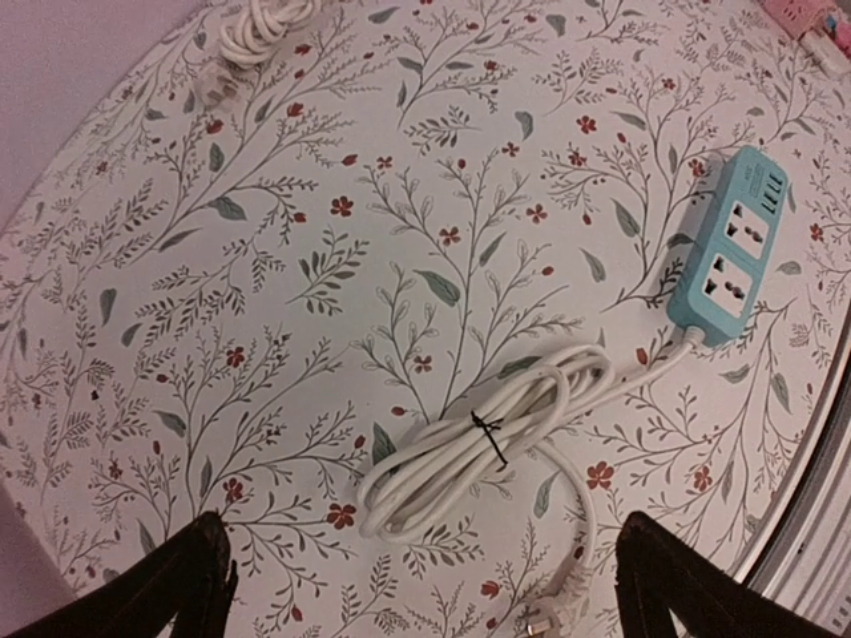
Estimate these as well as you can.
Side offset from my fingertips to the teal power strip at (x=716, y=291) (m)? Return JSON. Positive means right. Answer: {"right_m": 0.188}
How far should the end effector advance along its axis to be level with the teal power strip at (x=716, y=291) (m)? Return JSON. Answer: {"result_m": 0.170}
